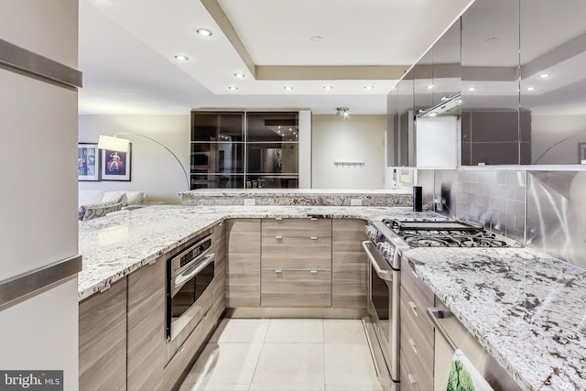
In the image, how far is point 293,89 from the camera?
3881 millimetres

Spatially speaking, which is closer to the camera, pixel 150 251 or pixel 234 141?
pixel 150 251

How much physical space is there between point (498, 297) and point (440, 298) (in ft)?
0.53

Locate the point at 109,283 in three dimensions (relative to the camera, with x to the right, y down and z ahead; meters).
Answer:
(-0.65, 0.31, 1.07)

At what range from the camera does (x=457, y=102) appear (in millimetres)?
1699

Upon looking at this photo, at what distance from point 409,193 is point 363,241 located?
106cm

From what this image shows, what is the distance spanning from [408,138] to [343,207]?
0.95m

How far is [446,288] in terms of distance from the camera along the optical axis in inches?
38.8

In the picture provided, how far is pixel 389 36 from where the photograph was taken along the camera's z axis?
2637 millimetres

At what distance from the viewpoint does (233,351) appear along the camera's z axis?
2234 mm

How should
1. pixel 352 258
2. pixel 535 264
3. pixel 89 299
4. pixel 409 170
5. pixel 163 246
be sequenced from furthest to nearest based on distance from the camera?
pixel 409 170
pixel 352 258
pixel 163 246
pixel 535 264
pixel 89 299

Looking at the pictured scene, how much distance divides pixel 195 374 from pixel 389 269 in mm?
1421

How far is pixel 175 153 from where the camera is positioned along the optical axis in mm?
6258

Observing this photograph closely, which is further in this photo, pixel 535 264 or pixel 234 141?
pixel 234 141

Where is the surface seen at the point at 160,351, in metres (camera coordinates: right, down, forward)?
(-0.66, 0.77, 1.50)

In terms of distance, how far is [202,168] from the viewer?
5.74 m

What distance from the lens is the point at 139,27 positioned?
83.3 inches

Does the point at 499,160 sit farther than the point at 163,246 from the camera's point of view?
No

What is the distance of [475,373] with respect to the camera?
2.32ft

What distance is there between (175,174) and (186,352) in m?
5.01

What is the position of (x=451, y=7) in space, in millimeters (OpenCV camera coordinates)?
(1143, -1351, 2172)

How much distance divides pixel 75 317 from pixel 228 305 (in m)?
2.01

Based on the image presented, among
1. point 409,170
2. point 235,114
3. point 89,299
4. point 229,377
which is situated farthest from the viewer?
point 235,114
